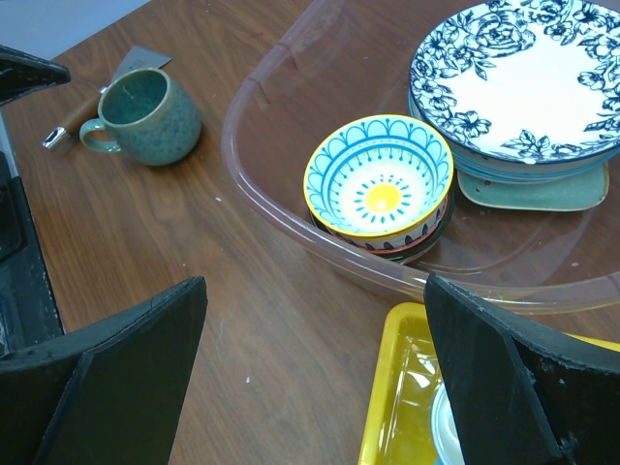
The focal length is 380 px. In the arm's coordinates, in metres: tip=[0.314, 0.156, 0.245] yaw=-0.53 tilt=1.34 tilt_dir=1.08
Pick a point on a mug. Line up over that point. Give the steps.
Mug: pixel (149, 115)
Going straight down, the gripper lands at: (361, 366)
Error right in the picture: about -0.214 m
Error up in the picture: about 0.260 m
Picture right, in the arm's axes = (cos(yaw), sin(yaw)) = (cos(-0.53), sin(-0.53)) = (0.863, -0.506)
Picture up, in the arm's axes = (-sin(yaw), cos(yaw)) = (0.506, 0.863)
Move = error right * picture right + error up * picture up = -0.214 * (0.863, -0.506) + 0.260 * (0.506, 0.863) = (-0.053, 0.333) m
New position = tip + move = (0.314, 0.156) + (-0.053, 0.333) = (0.261, 0.489) m
Distance to move = sqrt((-0.053)^2 + 0.333^2) = 0.337 m
Already lined up (within 0.02 m)? 0.337 >= 0.02, so no
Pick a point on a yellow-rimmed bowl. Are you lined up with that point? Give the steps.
Yellow-rimmed bowl: pixel (378, 178)
Going straight down, the gripper lands at: (361, 366)
Error right in the picture: about 0.030 m
Error up in the picture: about 0.161 m
Picture right, in the arm's axes = (cos(yaw), sin(yaw)) = (cos(-0.53), sin(-0.53)) = (0.863, -0.506)
Picture up, in the arm's axes = (-sin(yaw), cos(yaw)) = (0.506, 0.863)
Move = error right * picture right + error up * picture up = 0.030 * (0.863, -0.506) + 0.161 * (0.506, 0.863) = (0.107, 0.124) m
New position = tip + move = (0.314, 0.156) + (0.107, 0.124) = (0.421, 0.280) m
Distance to move = sqrt(0.107^2 + 0.124^2) = 0.164 m
Lined up (within 0.02 m)? 0.164 >= 0.02, so no
